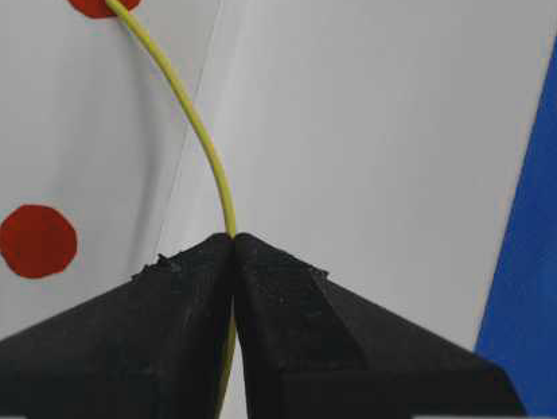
Compute the depth of point 93,291 in camera coordinates. Use millimeters. Roughly is fine.
=> about 191 millimetres
Compute the depth of point 280,315 in camera coordinates. Use millimeters. Roughly is fine.
=> about 102 millimetres
Compute the depth of point 376,173 in camera coordinates. Use millimeters. Roughly is fine.
=> about 220 millimetres
Compute the depth of point 386,375 in camera coordinates. Use millimeters. Roughly is fine.
=> about 78 millimetres
Compute the depth of point 113,367 in camera coordinates. Use millimeters. Roughly is fine.
=> about 76 millimetres
Compute the depth of point 293,191 in camera coordinates. Use millimeters. Roughly is fine.
=> about 218 millimetres
How far is point 225,121 from point 376,173 (millimeters)? Roughly is fine.
=> about 41 millimetres
At what distance from the camera does point 225,121 appear (millimeters)? Roughly is fine.
=> about 214 millimetres
